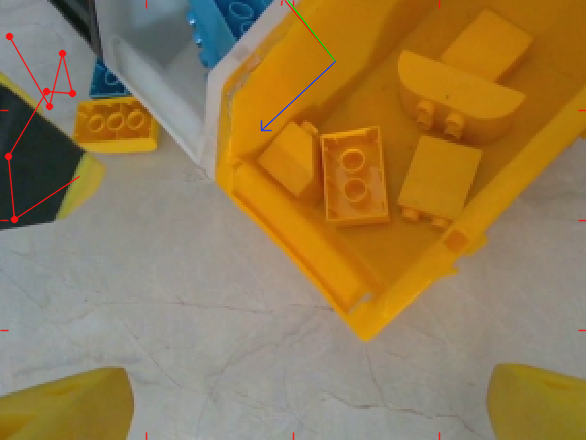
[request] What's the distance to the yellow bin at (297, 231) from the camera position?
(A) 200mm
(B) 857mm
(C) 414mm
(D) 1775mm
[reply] (A)
